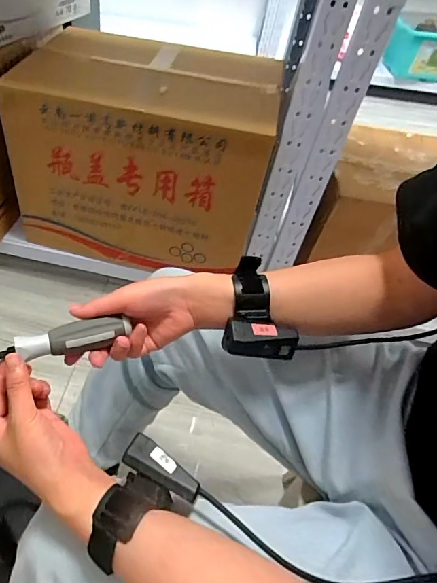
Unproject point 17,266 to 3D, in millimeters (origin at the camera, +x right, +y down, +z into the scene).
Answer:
(-647, -80, 1271)

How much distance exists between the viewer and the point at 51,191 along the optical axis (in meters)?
1.01

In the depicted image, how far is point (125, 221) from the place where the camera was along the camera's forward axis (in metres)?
1.02

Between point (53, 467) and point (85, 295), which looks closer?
point (53, 467)

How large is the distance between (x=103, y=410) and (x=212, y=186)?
0.49 meters

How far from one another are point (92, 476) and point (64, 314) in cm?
98.2

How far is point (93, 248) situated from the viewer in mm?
1113

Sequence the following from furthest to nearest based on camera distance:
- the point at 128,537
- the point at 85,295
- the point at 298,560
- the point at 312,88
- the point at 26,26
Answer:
the point at 85,295
the point at 26,26
the point at 312,88
the point at 298,560
the point at 128,537

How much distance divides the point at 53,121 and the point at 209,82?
0.36 meters

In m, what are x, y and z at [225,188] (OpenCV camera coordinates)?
(0.012, -0.225, 0.900)

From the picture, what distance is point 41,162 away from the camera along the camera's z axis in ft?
3.11

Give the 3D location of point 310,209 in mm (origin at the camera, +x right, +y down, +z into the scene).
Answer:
(187, -178, 915)

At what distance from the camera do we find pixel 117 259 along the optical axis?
44.43 inches

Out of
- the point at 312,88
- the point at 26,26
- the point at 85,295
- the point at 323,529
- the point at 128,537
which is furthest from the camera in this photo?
the point at 85,295

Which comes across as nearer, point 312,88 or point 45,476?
point 45,476

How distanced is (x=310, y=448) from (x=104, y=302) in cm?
28.3

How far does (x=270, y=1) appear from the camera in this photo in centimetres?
203.4

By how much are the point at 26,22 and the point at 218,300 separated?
3.277 feet

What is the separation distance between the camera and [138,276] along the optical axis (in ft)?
3.79

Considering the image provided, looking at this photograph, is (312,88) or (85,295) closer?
(312,88)

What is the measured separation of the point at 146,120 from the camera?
79.7 cm

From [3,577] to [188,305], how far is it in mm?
684

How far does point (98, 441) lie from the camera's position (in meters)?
0.76
